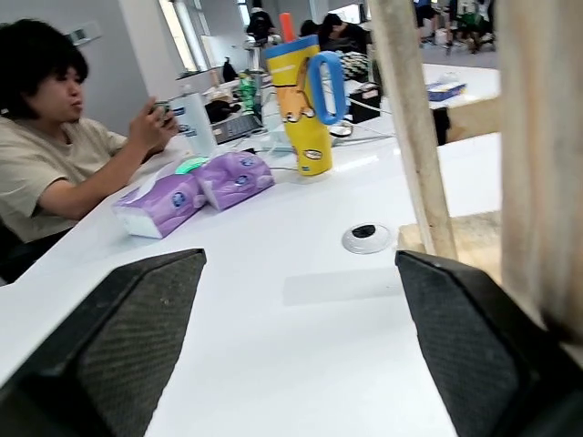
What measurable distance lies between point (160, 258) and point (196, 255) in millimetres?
13

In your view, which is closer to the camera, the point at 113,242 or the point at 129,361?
the point at 129,361

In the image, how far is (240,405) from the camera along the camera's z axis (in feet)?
0.657

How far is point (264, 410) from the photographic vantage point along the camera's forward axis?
0.193 meters

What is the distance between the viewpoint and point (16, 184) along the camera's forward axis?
0.704 m

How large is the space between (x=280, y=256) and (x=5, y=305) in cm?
42.5

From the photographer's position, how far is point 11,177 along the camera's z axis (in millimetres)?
703

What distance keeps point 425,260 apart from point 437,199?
8.9 cm

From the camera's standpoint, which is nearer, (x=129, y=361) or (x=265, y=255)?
(x=129, y=361)

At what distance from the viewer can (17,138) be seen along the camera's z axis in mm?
750

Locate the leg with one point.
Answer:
[537,182]

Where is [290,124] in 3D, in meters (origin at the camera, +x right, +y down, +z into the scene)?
(-0.012, -0.198, 0.478)

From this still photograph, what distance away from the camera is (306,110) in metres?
0.454

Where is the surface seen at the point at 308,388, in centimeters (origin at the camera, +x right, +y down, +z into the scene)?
(0.8, 10.8, 19.8)

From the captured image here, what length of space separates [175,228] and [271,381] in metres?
0.353

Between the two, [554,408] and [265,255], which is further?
[265,255]

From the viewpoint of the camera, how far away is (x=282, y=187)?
51.0 cm

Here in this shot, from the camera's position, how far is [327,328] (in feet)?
0.770
